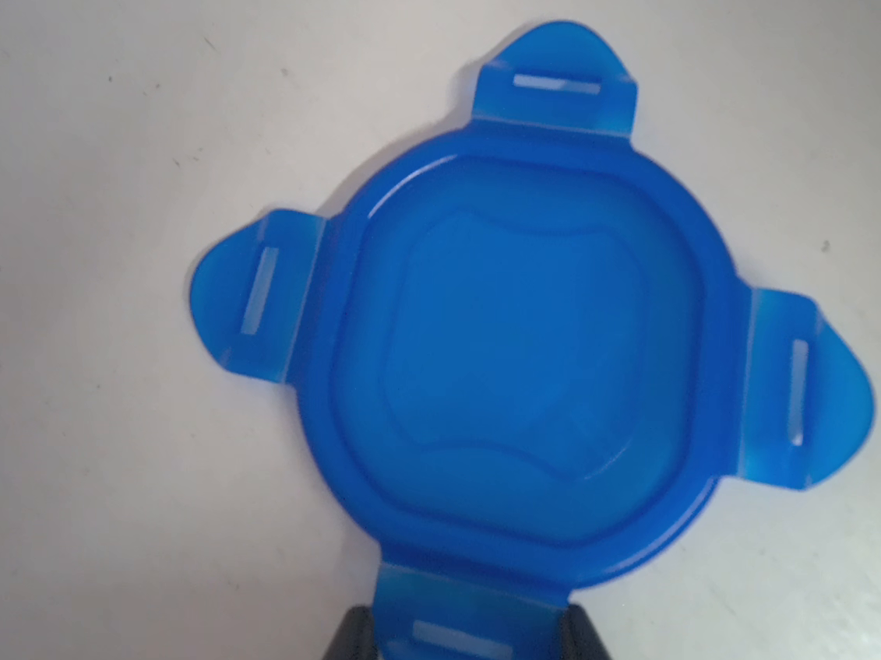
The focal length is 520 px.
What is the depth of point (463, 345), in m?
0.10
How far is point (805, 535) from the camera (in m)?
0.10
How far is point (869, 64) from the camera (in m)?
0.12
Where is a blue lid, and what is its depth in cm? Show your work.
Pixel: (517, 334)
Edge pixels: (372, 178), (652, 554)
Span in pixels = √((652 - 372)² + (554 - 178)²) = 469 px
Actual span ≈ 8.6 cm
Distance = focal length · actual span / span in pixels = 520 · 8.6 / 469 = 9.5 cm
